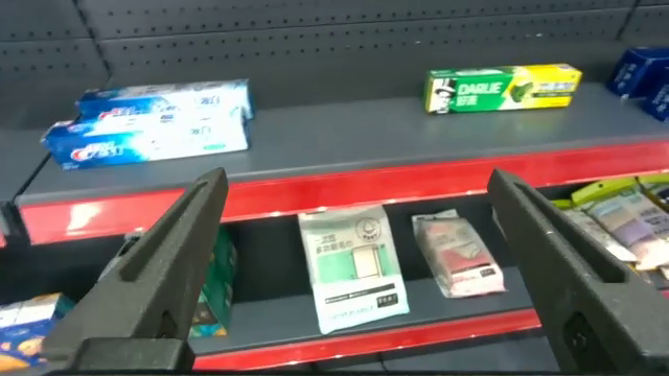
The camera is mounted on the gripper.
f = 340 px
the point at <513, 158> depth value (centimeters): 36.5
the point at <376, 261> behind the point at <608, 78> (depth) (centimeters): 19.1
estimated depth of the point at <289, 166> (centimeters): 35.6
